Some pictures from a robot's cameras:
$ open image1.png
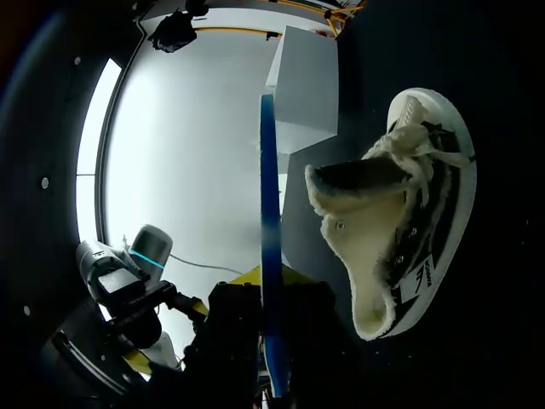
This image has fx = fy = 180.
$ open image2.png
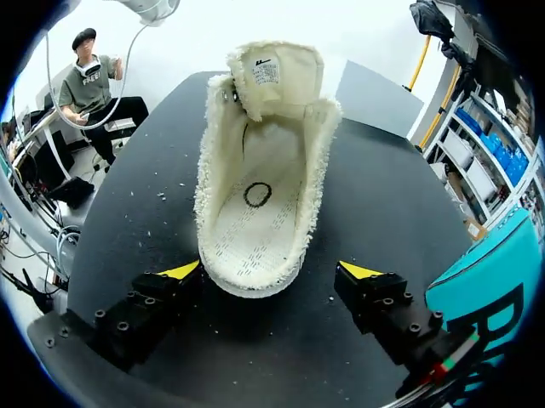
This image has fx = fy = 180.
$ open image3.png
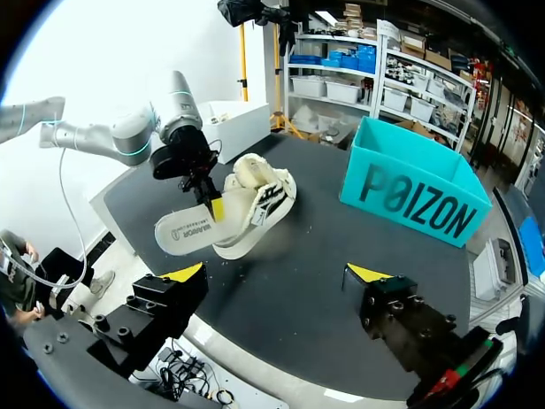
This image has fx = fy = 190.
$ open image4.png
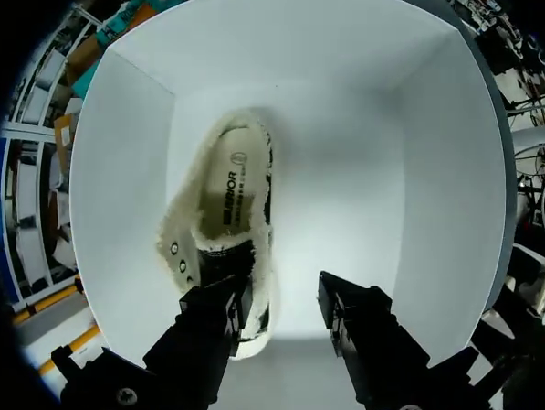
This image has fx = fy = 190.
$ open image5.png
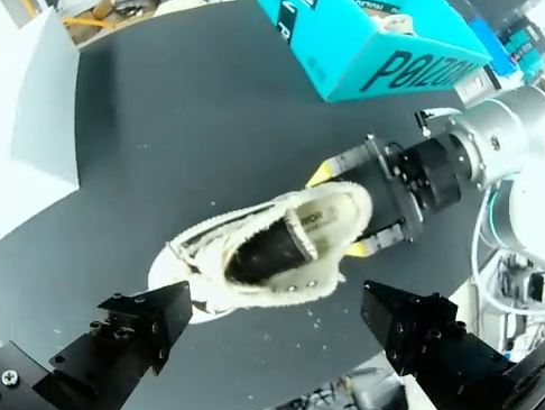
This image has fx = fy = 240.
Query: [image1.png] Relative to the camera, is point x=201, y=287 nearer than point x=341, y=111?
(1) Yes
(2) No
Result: 2
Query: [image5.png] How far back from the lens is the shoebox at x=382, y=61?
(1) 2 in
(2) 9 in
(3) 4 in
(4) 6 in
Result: 2
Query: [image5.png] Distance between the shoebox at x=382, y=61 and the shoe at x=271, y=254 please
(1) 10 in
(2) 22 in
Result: 1
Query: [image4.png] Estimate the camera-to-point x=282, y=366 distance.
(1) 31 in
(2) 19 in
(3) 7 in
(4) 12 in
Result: 3
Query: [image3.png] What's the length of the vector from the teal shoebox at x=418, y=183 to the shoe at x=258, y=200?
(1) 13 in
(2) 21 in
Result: 1
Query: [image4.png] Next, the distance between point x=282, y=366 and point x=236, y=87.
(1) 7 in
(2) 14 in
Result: 2
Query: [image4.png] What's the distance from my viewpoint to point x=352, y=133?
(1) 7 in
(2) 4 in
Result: 1
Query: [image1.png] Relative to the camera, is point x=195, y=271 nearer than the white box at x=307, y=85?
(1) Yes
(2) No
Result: 2
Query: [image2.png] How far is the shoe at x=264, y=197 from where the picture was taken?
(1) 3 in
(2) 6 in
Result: 2
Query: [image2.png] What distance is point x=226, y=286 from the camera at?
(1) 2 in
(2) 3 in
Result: 2
